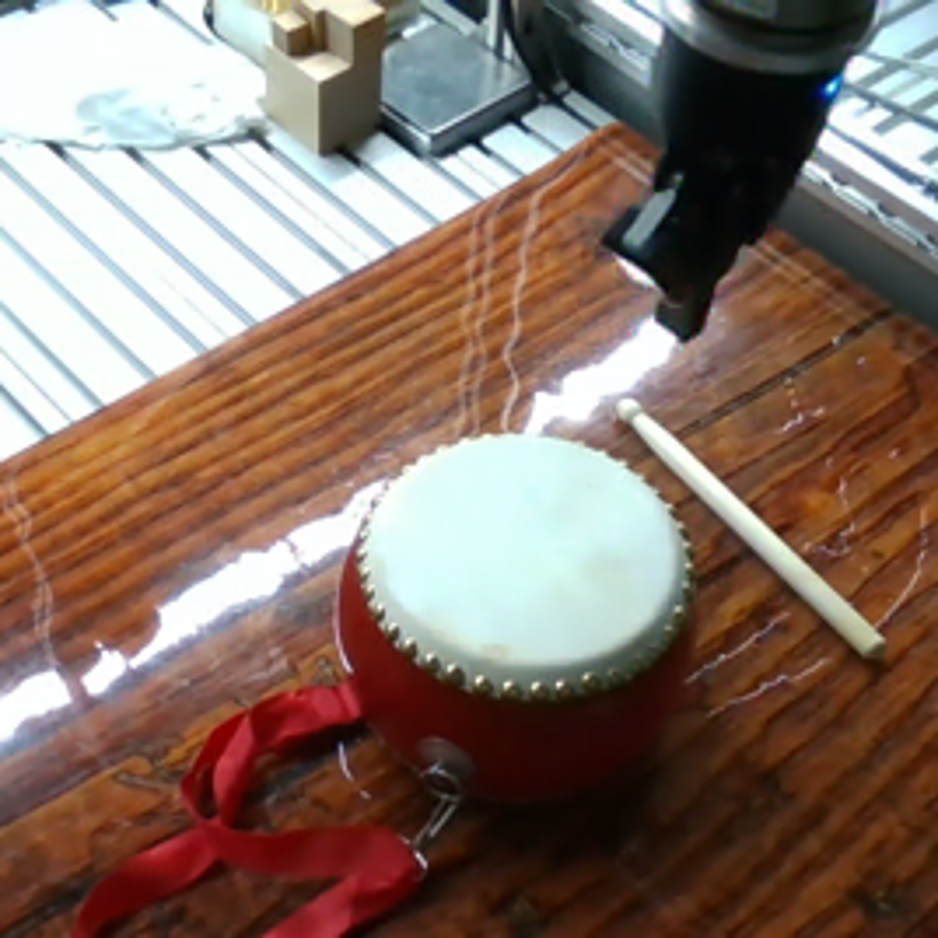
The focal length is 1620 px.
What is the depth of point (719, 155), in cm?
66.8
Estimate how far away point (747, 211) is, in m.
0.71
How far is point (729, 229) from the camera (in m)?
0.71
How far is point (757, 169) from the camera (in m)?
0.70
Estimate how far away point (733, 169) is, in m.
0.68
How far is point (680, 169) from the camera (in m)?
0.67
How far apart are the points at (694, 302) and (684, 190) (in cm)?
9.0
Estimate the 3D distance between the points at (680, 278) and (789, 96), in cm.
10.3
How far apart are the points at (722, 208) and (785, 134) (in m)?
0.05
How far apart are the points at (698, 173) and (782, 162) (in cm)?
5.3
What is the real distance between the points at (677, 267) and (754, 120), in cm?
8.1
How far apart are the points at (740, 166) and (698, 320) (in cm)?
9.2
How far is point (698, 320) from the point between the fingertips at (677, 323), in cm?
1.6
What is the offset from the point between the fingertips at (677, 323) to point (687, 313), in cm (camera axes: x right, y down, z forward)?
0.2, -0.1, -1.8
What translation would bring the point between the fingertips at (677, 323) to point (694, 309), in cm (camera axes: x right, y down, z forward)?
0.4, -0.2, -2.3
